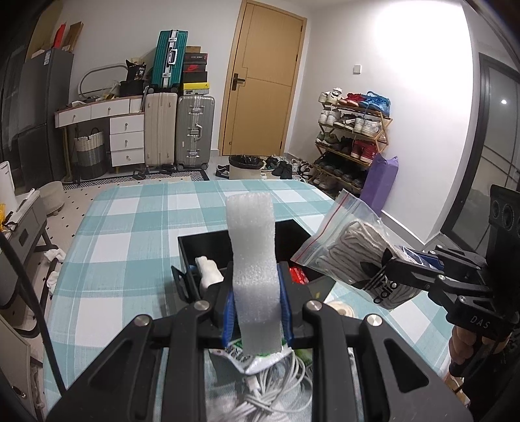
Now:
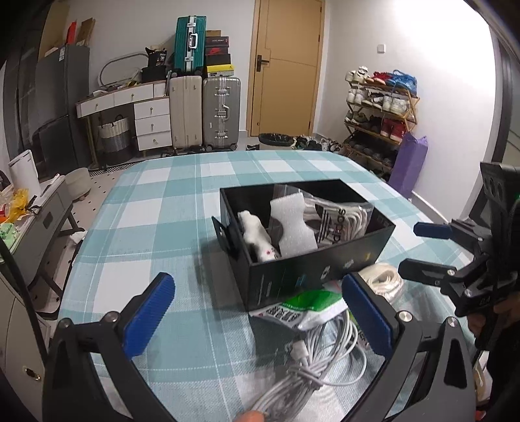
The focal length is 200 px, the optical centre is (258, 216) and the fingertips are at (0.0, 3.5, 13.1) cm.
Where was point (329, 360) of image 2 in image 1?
[278, 392]
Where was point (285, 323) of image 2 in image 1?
[238, 363]
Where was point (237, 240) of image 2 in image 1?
[193, 289]
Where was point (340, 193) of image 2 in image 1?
[293, 234]
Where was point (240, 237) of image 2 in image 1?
[195, 286]
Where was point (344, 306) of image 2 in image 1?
[287, 349]
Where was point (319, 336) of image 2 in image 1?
[270, 371]
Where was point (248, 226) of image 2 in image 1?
[205, 271]
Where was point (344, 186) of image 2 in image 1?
[297, 227]
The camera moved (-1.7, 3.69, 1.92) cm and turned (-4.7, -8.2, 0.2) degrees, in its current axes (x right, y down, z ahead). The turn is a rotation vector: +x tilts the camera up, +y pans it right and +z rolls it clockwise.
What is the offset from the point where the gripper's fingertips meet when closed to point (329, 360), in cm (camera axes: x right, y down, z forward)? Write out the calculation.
Same point in image 1: (278, 392)
Lens distortion: too large to triangulate
Depth by eye ≈ 11.1 cm
Right of the camera ≈ 5.2 cm
Down from the camera ≈ 10.6 cm
Offset = (right, down, depth) − fingertips = (5.2, 10.6, 11.1) − (0.0, 3.5, 13.1) = (5.2, 7.1, -2.0) cm
Between the fingers? no
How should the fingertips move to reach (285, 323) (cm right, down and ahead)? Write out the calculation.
Same point in image 1: (238, 363)
Lens distortion: too large to triangulate
Depth by eye ≈ 13.6 cm
Right of the camera ≈ 2.0 cm
Down from the camera ≈ 8.2 cm
Offset = (right, down, depth) − fingertips = (2.0, 8.2, 13.6) − (0.0, 3.5, 13.1) = (2.0, 4.7, 0.5) cm
Between the fingers? no
